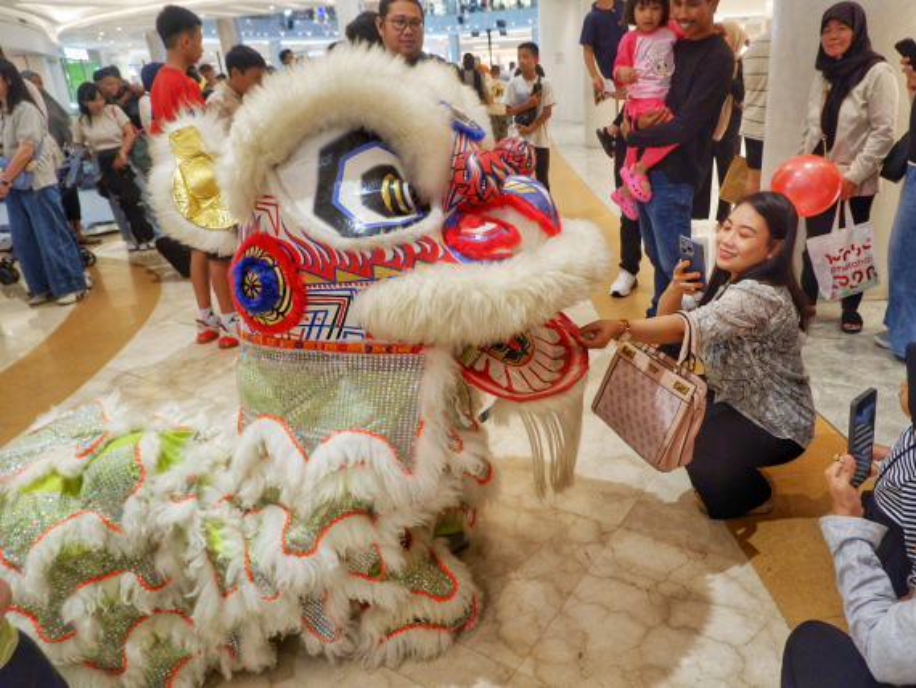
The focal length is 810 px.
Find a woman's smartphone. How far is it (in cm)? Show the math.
Position in the image: (862, 434)
Edge pixels: (857, 486), (865, 391)
Span in pixels = √((865 − 857)² + (486 − 391)²) = 95 px
Real span ≈ 18.3 cm
Depth = focal length × real span ÷ span in pixels = 810 × 18.3 ÷ 95 = 156.0 cm
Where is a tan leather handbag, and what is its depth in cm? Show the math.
Position in the image: (654, 401)
Edge pixels: (648, 346), (664, 471)
Span in pixels = √((664 − 648)² + (471 − 346)²) = 126 px
Real span ≈ 28.1 cm
Depth = focal length × real span ÷ span in pixels = 810 × 28.1 ÷ 126 = 180.6 cm
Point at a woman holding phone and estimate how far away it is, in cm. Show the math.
Position in the image: (740, 356)
Edge pixels: (740, 201), (740, 513)
Span in pixels = 513 − 201 = 312 px
Real span ≈ 77.4 cm
Depth = focal length × real span ÷ span in pixels = 810 × 77.4 ÷ 312 = 200.9 cm
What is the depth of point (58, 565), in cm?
154.7
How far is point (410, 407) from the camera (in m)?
1.537
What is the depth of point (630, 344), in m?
1.881
